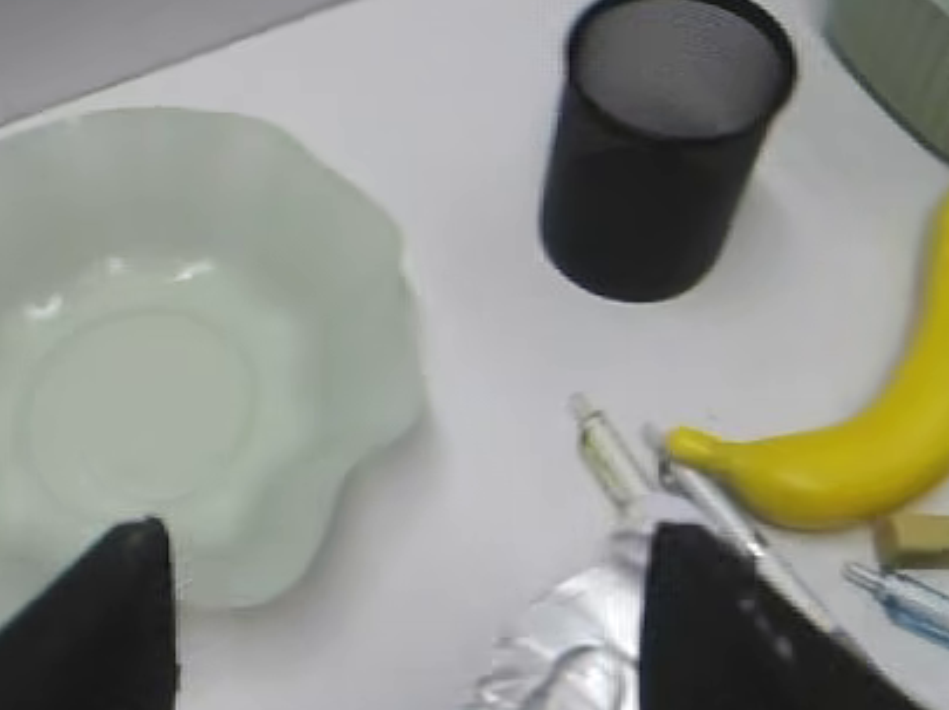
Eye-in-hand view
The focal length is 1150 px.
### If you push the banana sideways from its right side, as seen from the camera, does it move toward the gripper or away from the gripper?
toward the gripper

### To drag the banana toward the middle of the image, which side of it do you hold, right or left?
left

